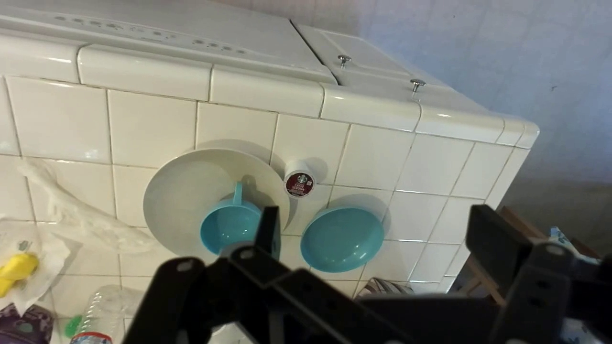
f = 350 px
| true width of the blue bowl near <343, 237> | 14.0cm |
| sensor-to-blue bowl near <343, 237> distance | 62.7cm |
